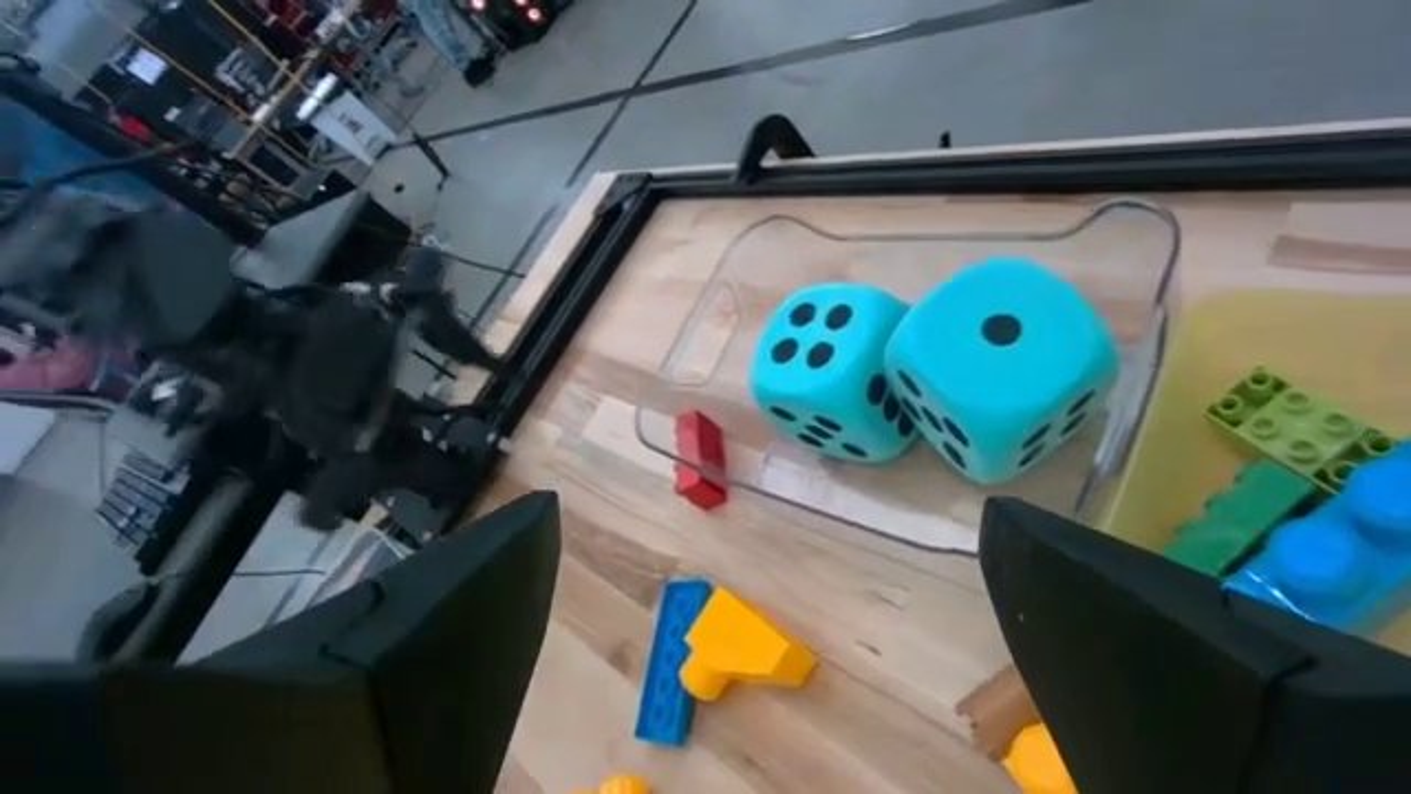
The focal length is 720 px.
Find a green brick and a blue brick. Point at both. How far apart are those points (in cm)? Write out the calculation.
Green brick: pixel (1218, 539), depth ≈ 27.7 cm
Blue brick: pixel (664, 713), depth ≈ 42.5 cm
Difference across the image ≈ 26.1 cm
Depth difference = 42.5 − 27.7 = 14.8 cm
Total distance = √(difference across the image² + depth difference²) = √(26.1² + 14.8²) = 30.0 cm
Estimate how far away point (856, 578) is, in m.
0.41
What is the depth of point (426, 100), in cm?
548.4
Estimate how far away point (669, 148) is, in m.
2.76
